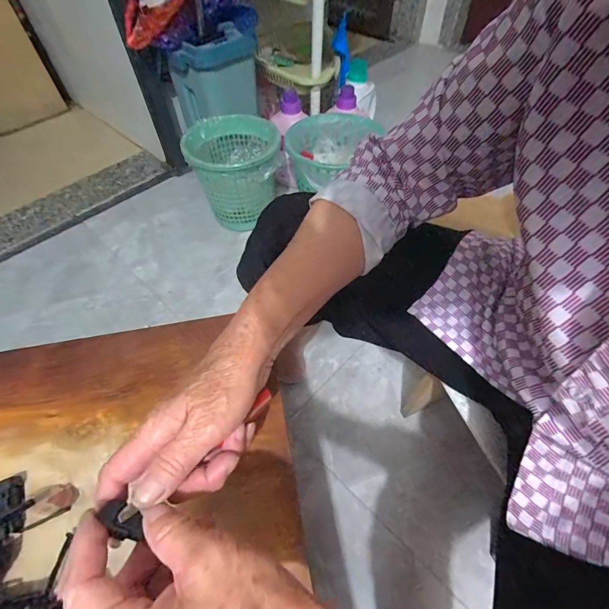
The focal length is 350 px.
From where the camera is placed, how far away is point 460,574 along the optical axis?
1.838ft

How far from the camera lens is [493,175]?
0.286m

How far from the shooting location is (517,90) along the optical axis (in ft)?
0.728

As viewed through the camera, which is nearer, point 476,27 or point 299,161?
point 299,161

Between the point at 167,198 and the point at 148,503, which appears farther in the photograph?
the point at 167,198

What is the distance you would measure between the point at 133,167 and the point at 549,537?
137.5 centimetres

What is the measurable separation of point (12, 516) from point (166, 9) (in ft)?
3.248

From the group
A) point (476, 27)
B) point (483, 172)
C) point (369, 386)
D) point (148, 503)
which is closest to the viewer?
point (148, 503)

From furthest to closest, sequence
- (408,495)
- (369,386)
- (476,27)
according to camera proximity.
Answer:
(476,27), (369,386), (408,495)

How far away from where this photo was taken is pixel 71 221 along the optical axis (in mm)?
1056

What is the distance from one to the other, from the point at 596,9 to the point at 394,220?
17.3cm

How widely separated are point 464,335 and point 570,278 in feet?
0.610

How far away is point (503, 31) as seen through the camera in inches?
8.67

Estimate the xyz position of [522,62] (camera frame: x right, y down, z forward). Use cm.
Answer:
(13.4, -14.8, 21.3)

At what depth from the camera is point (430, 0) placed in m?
1.534

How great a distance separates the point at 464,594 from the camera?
0.557 meters

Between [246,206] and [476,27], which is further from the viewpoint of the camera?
[476,27]

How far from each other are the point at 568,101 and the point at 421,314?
243mm

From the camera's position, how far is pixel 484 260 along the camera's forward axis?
0.393 metres

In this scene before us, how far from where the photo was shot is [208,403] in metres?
0.215

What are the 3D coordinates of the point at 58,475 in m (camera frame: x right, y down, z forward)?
(-0.217, 0.151, 0.305)

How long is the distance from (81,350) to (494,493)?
2.184 feet

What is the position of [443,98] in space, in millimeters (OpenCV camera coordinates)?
(104, -155, 260)
